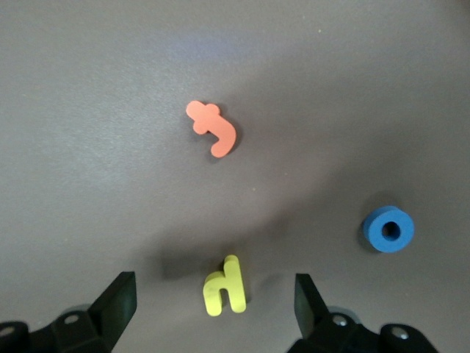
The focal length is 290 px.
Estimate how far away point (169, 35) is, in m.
0.144
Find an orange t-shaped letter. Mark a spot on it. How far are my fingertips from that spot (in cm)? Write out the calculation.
Where the fingertips would meet: at (218, 281), depth ≈ 16.4 cm
Orange t-shaped letter: at (206, 117), depth ≈ 14.5 cm
Ahead = object depth − fingertip depth = 14.5 − 16.4 = -1.9 cm
Right of the fingertips ≈ -0.5 cm
Down from the fingertips ≈ -9.0 cm
Straight-line distance = √(ahead² + right² + down²) = √((-1.9)² + (-0.5)² + (-9.0)²) = 9.2 cm
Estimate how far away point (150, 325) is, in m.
0.178
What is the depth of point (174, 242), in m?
0.167
